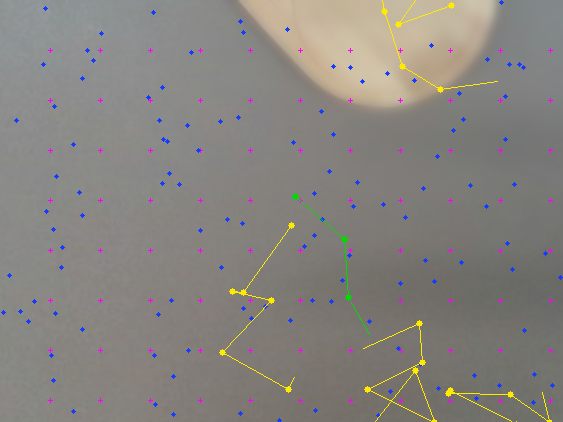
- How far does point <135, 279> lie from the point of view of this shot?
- around 57.8 cm
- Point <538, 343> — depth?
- around 59.6 cm
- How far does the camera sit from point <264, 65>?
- around 55.1 cm
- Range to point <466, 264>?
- around 58.3 cm
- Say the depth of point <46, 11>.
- around 53.9 cm
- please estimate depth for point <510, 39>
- around 55.3 cm
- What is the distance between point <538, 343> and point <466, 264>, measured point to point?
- around 8.1 cm
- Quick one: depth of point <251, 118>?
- around 55.8 cm
